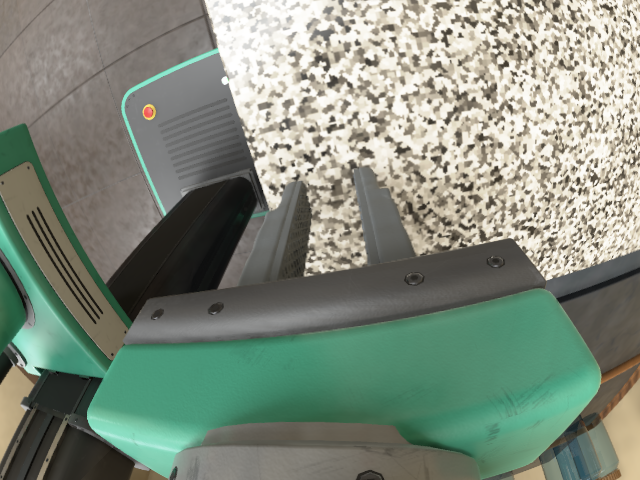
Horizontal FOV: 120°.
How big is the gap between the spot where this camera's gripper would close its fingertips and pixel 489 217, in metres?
0.138

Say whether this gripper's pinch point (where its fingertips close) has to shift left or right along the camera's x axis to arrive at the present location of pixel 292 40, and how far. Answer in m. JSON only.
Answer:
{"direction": "left", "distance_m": 0.025}

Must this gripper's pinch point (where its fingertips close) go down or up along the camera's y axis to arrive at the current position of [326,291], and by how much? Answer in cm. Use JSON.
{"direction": "down", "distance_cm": 4.1}

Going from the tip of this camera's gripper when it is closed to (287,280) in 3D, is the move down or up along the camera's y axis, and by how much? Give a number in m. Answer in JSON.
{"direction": "down", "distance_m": 0.039}

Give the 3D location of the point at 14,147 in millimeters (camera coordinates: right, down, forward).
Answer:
(-294, -89, 179)

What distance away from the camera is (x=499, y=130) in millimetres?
187

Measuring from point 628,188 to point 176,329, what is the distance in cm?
38.3

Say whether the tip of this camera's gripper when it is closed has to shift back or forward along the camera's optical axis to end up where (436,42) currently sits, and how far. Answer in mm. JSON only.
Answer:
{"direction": "back", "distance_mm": 24}

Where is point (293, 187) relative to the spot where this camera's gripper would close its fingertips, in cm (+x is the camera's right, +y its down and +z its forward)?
(-2.2, -0.1, -1.4)

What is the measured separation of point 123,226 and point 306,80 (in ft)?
4.682

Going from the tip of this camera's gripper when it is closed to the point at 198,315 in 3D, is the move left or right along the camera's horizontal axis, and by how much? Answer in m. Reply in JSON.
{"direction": "left", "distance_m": 0.039}

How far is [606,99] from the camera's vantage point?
15.8 centimetres

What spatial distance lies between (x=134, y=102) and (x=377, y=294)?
97.2 centimetres

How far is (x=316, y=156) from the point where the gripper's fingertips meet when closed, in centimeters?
3.8

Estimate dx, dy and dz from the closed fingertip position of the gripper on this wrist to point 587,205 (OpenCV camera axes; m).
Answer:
(0.246, -0.004, 0.028)

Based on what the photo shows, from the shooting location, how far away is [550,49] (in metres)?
0.149

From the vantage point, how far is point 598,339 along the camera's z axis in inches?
12.57

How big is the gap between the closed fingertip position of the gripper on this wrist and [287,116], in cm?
6.1

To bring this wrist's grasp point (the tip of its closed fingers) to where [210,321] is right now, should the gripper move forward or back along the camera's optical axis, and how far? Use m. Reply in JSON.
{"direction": "back", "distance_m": 0.112}

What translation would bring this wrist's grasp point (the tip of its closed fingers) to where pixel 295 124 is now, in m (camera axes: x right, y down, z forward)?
(-0.024, -0.048, 0.011)
